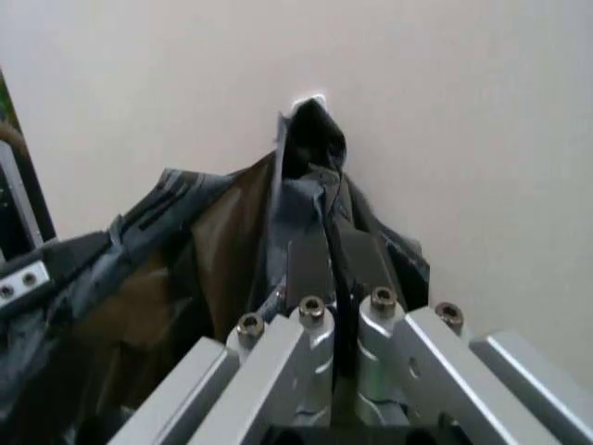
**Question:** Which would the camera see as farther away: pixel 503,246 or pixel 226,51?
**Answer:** Ranking pixel 503,246 and pixel 226,51 by depth, the farther comes out as pixel 226,51.

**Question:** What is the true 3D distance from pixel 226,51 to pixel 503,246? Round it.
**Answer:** The distance of pixel 226,51 from pixel 503,246 is about 42cm.

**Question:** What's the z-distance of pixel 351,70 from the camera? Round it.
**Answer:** From the viewpoint of this photo, pixel 351,70 is 39cm away.

